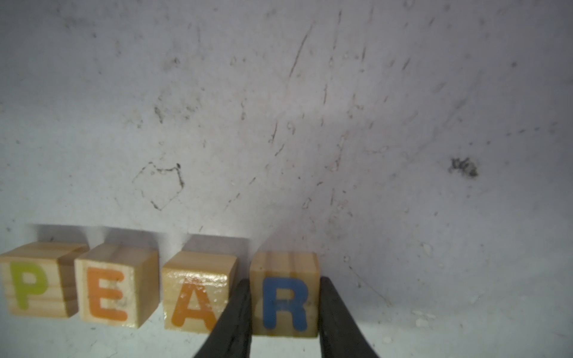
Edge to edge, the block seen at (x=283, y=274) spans 2.8 cm.
